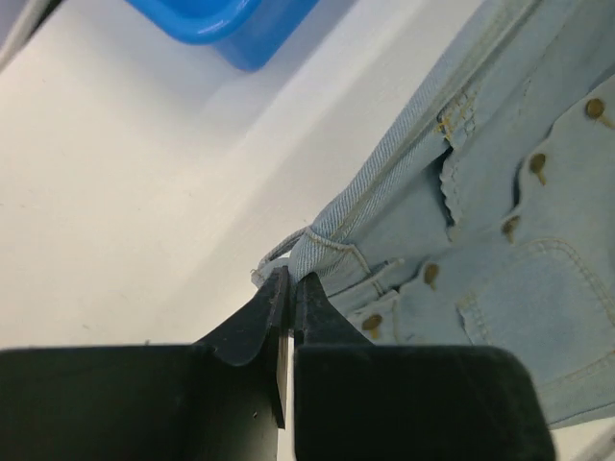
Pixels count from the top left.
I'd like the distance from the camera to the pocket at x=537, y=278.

approximately 327 millimeters

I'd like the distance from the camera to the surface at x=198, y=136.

approximately 384 millimeters

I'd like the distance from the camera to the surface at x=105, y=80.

approximately 407 millimeters

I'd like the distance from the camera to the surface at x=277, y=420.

approximately 97 millimeters

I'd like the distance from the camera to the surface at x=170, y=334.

approximately 372 millimeters

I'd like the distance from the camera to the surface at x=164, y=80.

approximately 395 millimeters

